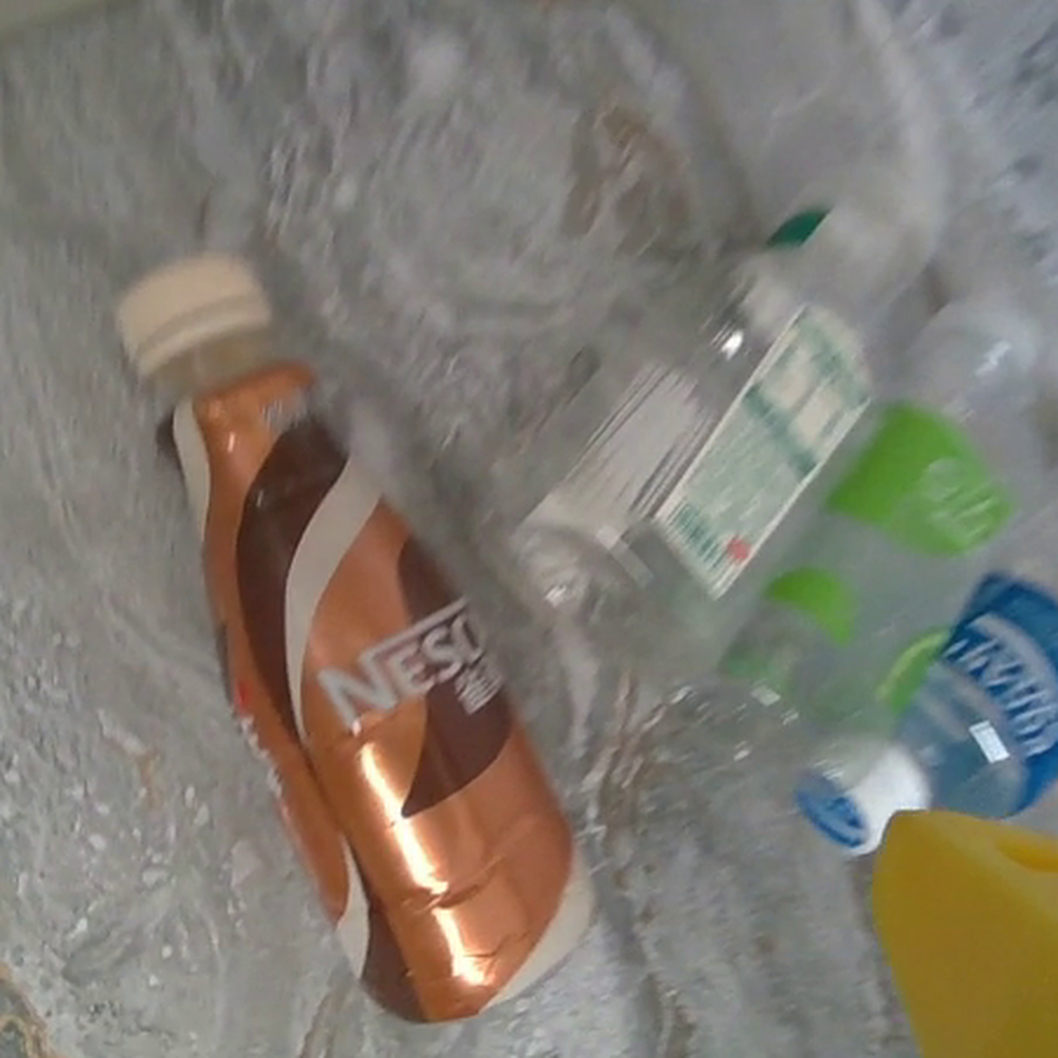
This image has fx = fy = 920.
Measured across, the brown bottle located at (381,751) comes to 5.1 cm.
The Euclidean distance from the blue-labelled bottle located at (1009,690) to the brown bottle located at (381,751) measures 18.3 cm.
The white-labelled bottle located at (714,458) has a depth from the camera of 20.6 cm.
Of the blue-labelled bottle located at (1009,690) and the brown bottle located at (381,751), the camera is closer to the brown bottle.
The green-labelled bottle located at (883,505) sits 23.5 cm from the camera.
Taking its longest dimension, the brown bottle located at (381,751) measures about 16.3 cm.
